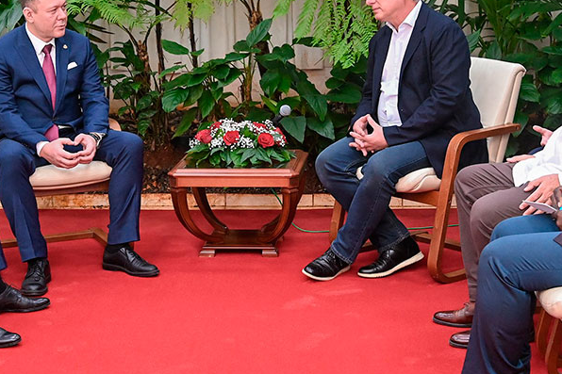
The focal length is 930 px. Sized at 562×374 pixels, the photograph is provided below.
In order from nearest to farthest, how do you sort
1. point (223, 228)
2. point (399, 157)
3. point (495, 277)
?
point (495, 277)
point (399, 157)
point (223, 228)

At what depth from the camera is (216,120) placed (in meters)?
5.40

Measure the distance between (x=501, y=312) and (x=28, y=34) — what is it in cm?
275

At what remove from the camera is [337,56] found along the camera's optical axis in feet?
16.6

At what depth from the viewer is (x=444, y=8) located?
17.1 feet

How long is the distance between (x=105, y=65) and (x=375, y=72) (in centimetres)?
183

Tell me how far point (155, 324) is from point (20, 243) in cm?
85

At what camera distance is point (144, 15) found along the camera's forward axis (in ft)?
17.7

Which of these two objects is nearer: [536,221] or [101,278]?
[536,221]

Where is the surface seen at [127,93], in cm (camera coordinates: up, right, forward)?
(55, -91, 552)

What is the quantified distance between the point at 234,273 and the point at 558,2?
237cm

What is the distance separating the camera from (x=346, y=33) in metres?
5.12

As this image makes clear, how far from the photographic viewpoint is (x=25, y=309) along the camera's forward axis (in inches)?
153

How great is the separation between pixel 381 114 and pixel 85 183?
4.70ft

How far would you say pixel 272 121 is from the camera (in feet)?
16.3

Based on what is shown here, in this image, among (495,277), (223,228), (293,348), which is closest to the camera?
(495,277)

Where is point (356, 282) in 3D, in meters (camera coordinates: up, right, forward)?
(-0.43, 0.34, 4.18)

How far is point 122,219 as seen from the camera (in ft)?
14.3

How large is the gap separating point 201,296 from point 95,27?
208cm

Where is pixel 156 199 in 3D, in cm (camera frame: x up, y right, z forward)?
(-7, -74, 552)

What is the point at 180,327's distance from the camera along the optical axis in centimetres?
369

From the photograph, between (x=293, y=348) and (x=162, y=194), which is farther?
(x=162, y=194)
